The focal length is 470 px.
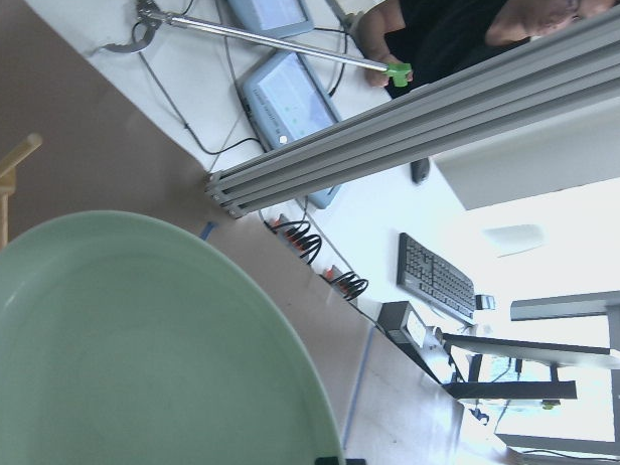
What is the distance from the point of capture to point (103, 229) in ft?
0.64

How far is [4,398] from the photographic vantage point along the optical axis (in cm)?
20.4

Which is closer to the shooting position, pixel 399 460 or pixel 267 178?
pixel 267 178

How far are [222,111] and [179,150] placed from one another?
25.5 centimetres

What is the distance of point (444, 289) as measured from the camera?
1424 mm

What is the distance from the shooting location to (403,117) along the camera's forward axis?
0.43 metres

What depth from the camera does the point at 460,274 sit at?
154.0 cm

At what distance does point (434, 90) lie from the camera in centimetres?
42.3

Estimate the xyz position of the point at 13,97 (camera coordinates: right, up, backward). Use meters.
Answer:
(-0.305, 0.139, -0.477)

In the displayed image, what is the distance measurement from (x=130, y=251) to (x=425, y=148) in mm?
331

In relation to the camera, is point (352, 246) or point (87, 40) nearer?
point (87, 40)

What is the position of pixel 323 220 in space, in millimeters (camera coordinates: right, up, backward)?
(30, 26, -1035)

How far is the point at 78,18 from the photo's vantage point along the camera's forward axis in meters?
0.67

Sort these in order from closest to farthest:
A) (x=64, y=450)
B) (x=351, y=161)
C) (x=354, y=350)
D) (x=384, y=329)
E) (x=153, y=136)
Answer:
(x=64, y=450), (x=351, y=161), (x=153, y=136), (x=354, y=350), (x=384, y=329)

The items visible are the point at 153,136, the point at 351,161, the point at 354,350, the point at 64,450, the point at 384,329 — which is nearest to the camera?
the point at 64,450

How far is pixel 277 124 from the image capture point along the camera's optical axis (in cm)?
92.7

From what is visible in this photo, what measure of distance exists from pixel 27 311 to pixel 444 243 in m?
1.43

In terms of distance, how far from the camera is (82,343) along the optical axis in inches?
8.07

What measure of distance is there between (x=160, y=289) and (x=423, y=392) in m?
0.94

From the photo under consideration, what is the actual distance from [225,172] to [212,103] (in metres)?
0.28

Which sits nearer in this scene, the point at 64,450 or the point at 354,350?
the point at 64,450

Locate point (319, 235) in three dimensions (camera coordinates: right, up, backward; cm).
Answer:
(2.1, -0.5, -101.2)

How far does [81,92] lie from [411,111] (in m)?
0.38
